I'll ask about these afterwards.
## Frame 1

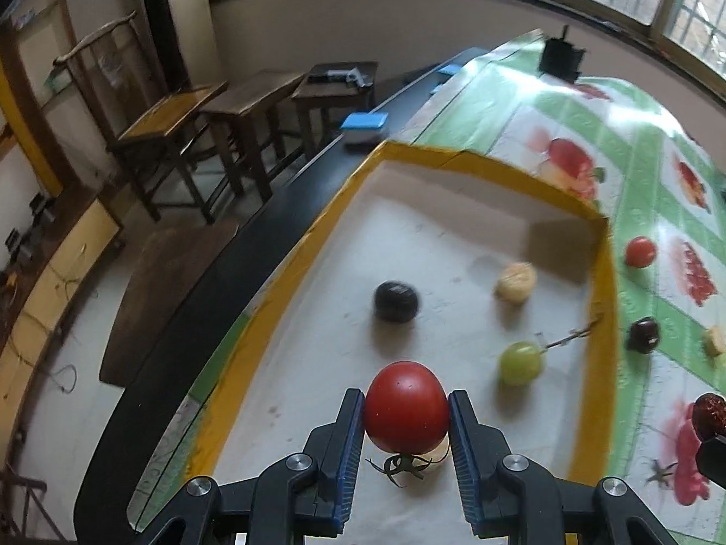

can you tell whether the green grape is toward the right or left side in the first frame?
right
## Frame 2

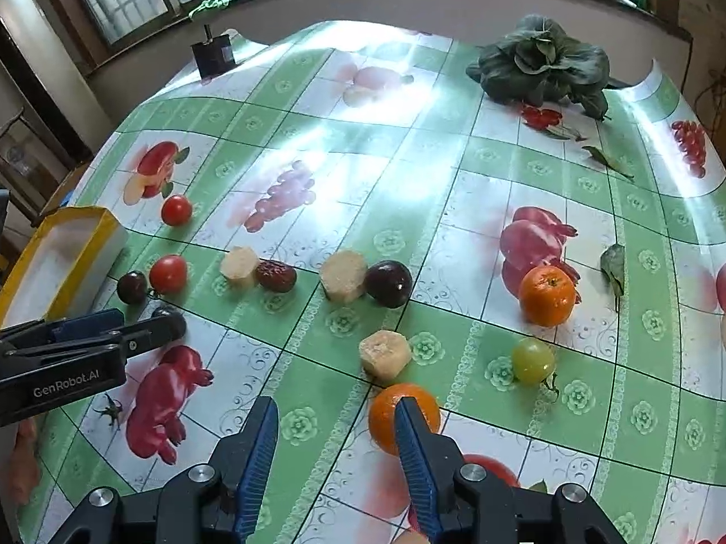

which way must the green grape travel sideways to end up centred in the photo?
left
